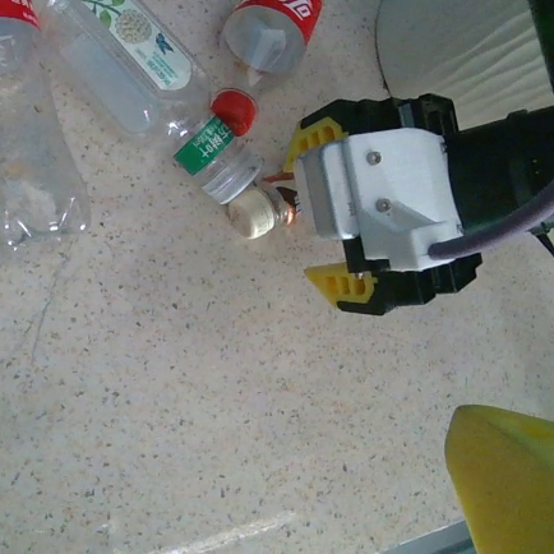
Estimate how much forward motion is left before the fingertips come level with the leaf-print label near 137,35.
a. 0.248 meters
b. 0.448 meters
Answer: a
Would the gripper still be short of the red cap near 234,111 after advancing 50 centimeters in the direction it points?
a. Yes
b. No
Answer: b
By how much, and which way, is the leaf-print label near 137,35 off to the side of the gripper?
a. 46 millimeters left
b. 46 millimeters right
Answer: a
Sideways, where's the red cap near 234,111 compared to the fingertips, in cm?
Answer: 1.3 centimeters right.
